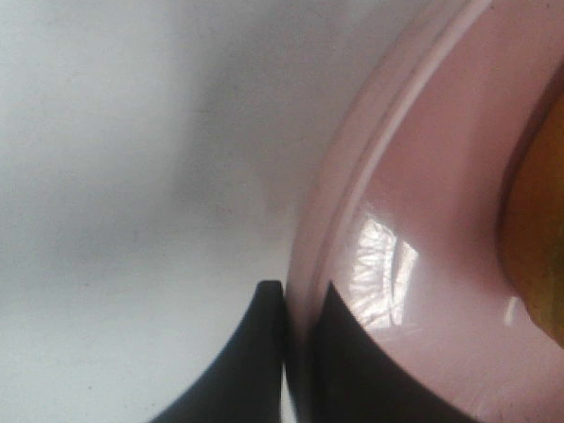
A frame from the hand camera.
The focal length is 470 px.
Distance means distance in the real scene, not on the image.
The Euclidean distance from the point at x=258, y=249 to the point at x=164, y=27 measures 7.2 cm.
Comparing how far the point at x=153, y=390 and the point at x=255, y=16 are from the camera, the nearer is the point at x=255, y=16.
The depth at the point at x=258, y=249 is 15.3 cm.
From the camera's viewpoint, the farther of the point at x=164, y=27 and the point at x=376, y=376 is the point at x=164, y=27.
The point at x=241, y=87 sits 13.0 cm from the camera.
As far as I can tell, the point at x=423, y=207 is 12.9 cm from the camera.
